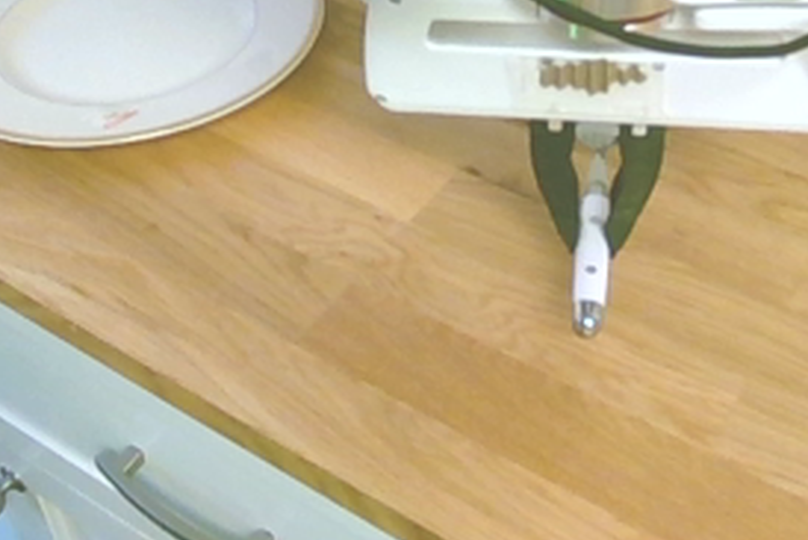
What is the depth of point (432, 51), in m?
0.47
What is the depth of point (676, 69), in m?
0.46
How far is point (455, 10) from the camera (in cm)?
45.9
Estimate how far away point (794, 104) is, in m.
0.46
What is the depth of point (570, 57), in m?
0.46
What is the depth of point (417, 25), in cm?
46.4
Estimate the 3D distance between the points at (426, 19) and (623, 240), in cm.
15.5
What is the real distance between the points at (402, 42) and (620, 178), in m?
0.12
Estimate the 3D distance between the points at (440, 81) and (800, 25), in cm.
14.5
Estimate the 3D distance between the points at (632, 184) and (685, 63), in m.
0.08
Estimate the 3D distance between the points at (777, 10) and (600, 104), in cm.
8.7
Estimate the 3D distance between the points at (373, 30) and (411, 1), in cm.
2.3
